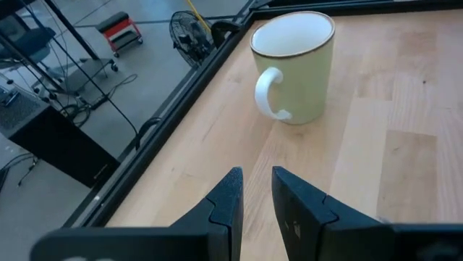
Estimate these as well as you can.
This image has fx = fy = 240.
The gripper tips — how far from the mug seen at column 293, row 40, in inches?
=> About 7.9 in.
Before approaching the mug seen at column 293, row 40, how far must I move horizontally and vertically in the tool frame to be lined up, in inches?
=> Right by 2.2 in and up by 2.5 in.
